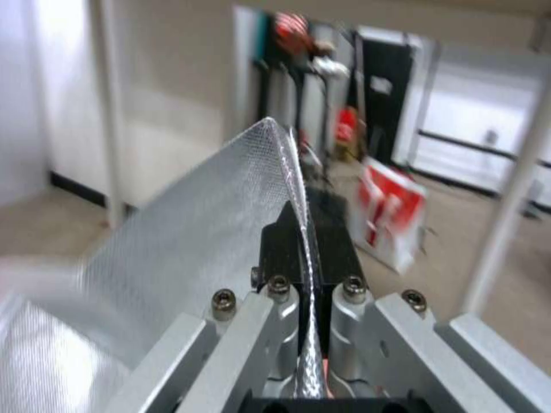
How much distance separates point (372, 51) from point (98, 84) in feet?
7.468

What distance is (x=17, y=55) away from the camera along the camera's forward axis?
1.108 metres

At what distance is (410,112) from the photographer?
101.73 inches

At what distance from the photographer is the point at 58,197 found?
4.052 ft

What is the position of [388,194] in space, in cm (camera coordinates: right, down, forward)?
(48.6, -4.6, 121.5)

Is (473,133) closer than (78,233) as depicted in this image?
No

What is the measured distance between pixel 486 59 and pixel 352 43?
1102 mm

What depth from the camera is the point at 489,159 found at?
2456 mm

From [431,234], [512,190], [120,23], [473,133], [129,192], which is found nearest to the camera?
[512,190]

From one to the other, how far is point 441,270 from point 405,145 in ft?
5.116

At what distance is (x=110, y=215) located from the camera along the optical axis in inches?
45.42

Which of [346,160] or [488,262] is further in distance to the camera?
[346,160]

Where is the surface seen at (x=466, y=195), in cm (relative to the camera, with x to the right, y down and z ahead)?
(164.3, -8.5, 241.3)

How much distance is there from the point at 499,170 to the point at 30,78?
3272 millimetres

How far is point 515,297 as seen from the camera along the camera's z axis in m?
1.244

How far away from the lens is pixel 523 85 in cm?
227.8

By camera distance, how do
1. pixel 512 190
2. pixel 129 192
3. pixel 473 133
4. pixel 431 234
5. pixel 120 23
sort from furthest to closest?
pixel 473 133 > pixel 431 234 > pixel 129 192 > pixel 120 23 > pixel 512 190

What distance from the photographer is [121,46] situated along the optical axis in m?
1.021

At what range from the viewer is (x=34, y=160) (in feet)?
4.120

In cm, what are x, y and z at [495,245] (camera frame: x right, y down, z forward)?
(50.2, 6.4, 63.8)

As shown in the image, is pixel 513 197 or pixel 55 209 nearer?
pixel 513 197

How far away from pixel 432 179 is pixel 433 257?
147.5 centimetres

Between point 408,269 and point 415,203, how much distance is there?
270 millimetres
